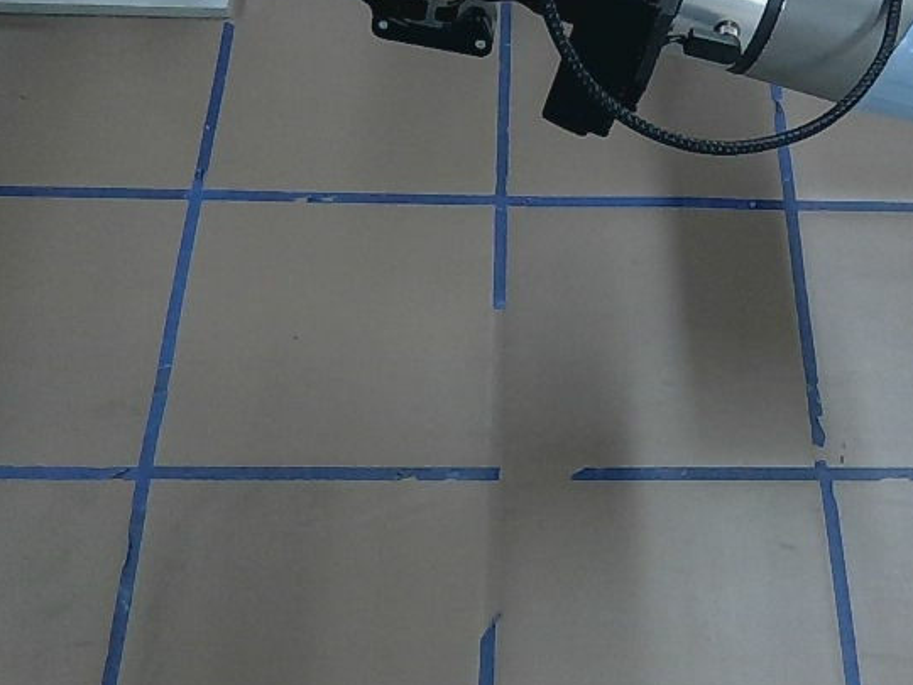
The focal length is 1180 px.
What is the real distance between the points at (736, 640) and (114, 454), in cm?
45.9
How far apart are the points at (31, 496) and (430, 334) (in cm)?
30.2
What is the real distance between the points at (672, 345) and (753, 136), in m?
0.219
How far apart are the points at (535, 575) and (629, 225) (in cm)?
29.7
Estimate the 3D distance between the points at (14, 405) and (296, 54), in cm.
37.7
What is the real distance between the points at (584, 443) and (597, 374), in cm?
5.8
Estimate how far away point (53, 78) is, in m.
1.008
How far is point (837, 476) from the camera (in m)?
0.864
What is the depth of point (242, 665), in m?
0.775
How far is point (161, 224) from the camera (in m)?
0.944
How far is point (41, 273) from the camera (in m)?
0.913
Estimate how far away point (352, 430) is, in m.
0.865
